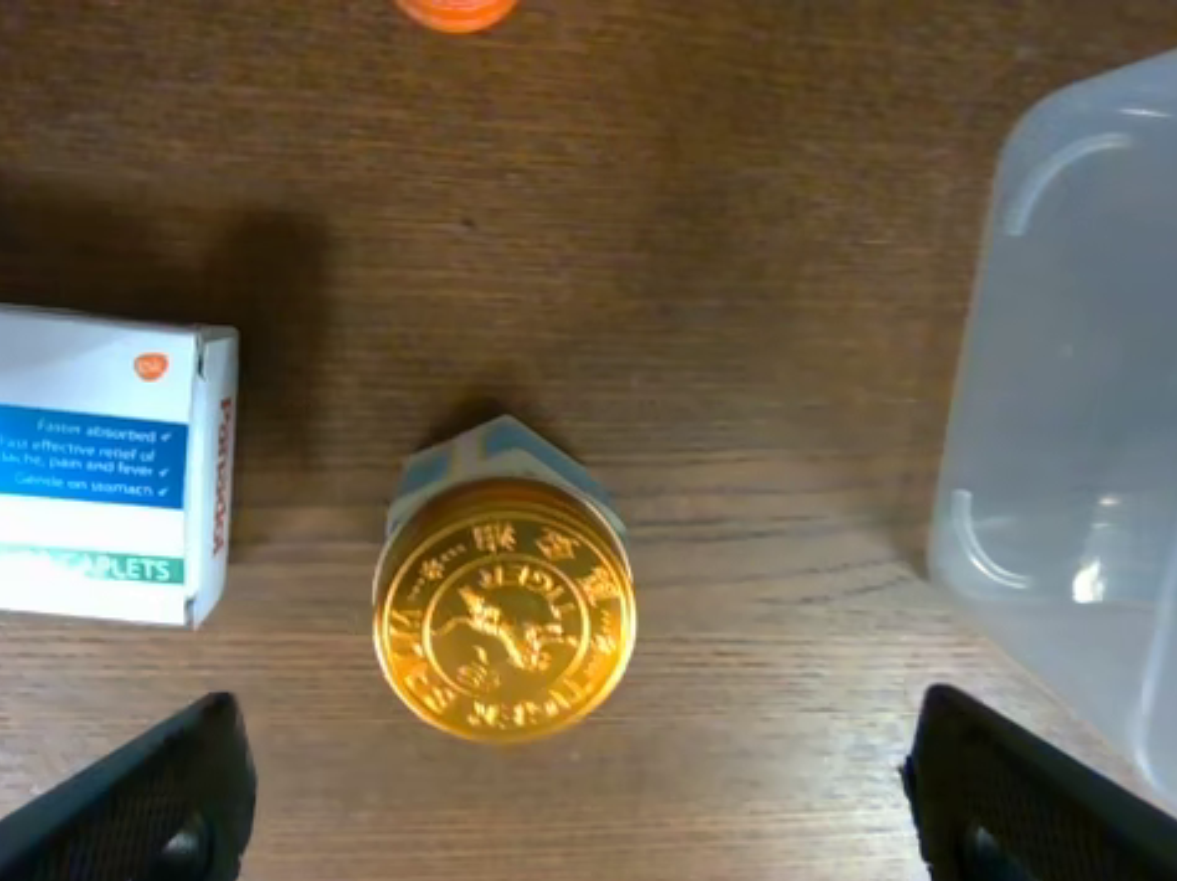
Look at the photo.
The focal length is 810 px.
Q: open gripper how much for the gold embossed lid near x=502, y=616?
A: approx. 0.037 meters
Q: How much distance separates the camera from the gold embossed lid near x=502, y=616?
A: approx. 0.116 meters
